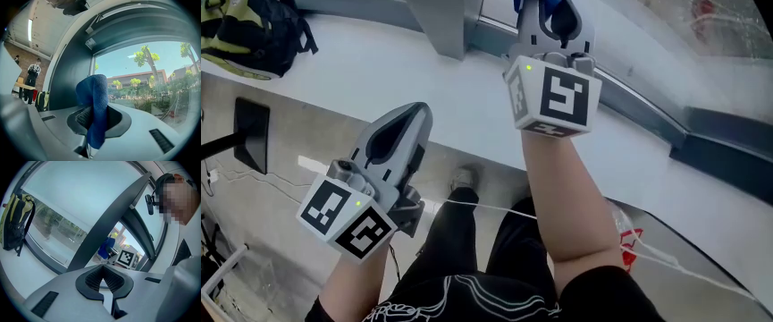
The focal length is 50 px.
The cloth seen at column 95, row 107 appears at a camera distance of 8.4 cm.
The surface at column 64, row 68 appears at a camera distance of 10.8 cm.
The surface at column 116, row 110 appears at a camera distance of 6.9 cm.
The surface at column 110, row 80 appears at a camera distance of 17.7 cm.
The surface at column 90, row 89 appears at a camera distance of 9.9 cm.
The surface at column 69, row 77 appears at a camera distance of 12.1 cm.
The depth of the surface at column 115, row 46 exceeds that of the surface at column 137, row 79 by 3.1 cm.
